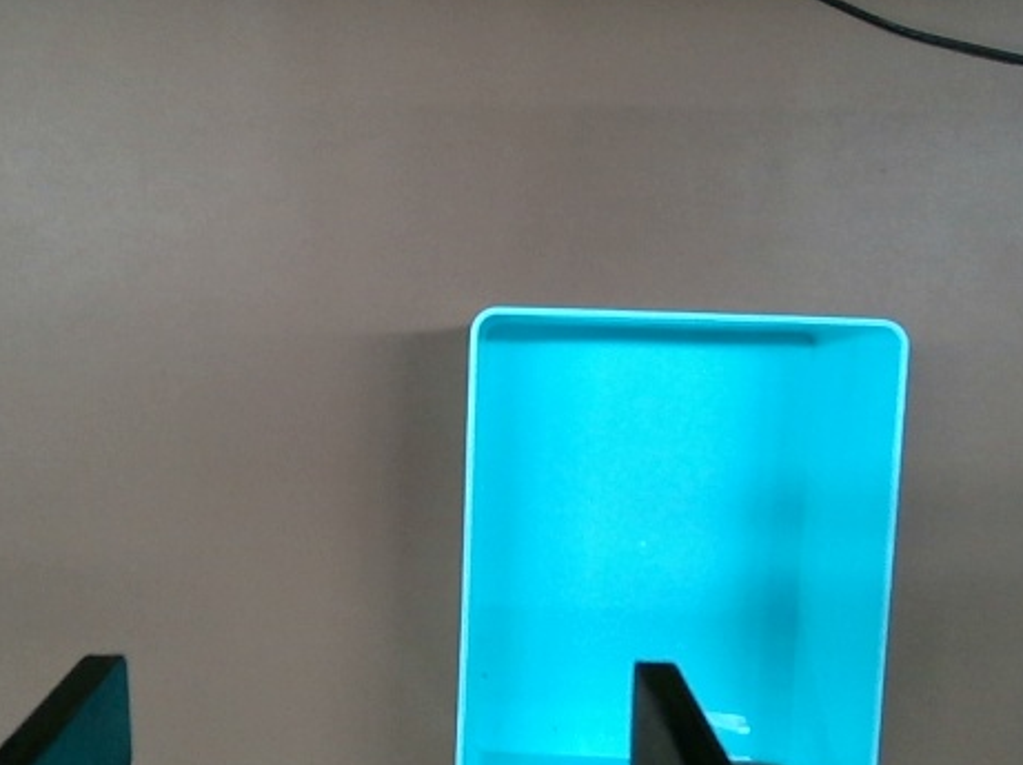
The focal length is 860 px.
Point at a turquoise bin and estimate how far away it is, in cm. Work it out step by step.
Position in the image: (684, 482)
Edge pixels: (464, 580), (888, 595)
Size in the image = √((888 − 464)² + (595 − 580)²) = 424 px
True size ≈ 26.3 cm
Distance from the camera = focal length × true size / size in the image = 860 × 26.3 / 424 = 53.3 cm
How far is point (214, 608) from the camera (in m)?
0.592
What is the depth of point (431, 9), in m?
0.564
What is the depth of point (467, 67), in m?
0.566
